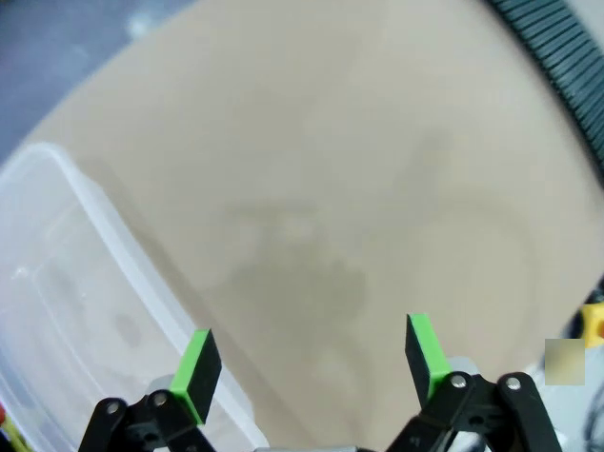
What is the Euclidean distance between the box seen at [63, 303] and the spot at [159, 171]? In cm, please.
The distance of the box seen at [63, 303] from the spot at [159, 171] is about 18.3cm.
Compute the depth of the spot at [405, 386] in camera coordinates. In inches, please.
The spot at [405, 386] sits 13.0in from the camera.
